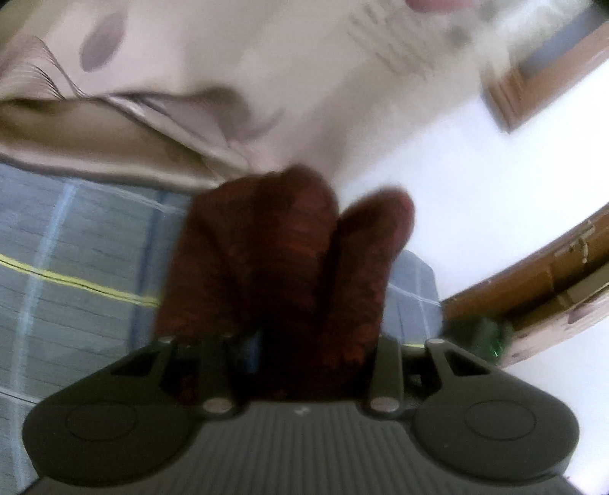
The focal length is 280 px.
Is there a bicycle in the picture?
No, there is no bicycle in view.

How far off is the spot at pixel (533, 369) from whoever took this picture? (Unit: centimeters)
~107.4 cm

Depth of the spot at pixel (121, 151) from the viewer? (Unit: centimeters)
~26.1 cm

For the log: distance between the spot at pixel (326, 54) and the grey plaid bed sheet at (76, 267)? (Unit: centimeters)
~31.2 cm

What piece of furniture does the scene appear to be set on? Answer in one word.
Bed

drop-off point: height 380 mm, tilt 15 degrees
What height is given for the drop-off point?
380 mm

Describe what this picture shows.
A black gripper holds a dark reddish-brown soft item above a grey plaid sheet, with a shiny beige fabric behind it and white and brown areas to the right.

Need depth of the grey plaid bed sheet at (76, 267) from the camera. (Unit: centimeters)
~19.5 cm

